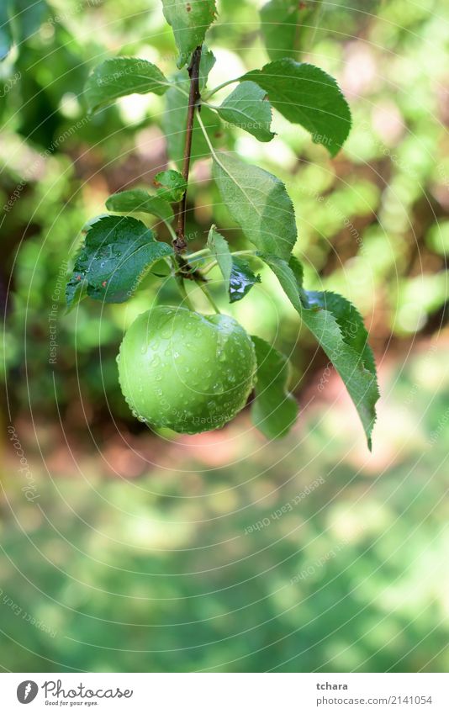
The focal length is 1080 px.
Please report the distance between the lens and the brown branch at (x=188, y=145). 49.1 centimeters
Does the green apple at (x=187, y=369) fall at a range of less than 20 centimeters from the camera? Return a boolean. false
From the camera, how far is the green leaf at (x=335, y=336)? 46.4 centimeters
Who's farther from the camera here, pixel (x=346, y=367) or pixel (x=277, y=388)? pixel (x=277, y=388)
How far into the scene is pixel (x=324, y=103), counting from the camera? 53.2 centimeters
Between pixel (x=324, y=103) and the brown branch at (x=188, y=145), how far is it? 8.2 centimeters
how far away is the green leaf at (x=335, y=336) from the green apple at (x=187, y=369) 7.1 centimeters
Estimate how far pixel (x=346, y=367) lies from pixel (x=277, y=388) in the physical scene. 14.4 centimeters
